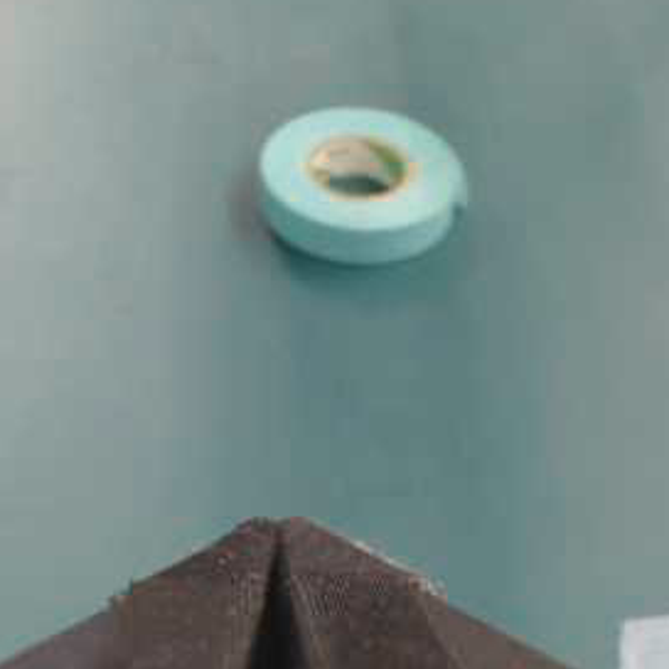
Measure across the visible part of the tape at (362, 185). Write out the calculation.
True span ~ 5.4 cm
Edges: (261, 186), (466, 186)
Span in pixels = 466 - 261 = 205 px
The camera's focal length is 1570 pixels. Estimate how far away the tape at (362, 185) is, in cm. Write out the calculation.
Depth = focal length * true span / span in pixels = 1570 * 5.4 / 205 = 41.4 cm
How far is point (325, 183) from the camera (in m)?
0.415
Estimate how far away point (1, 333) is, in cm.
37.8
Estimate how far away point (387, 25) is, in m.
0.472
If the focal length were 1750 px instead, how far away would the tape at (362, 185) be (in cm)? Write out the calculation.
Depth = focal length * true span / span in pixels = 1750 * 5.4 / 205 = 46.1 cm
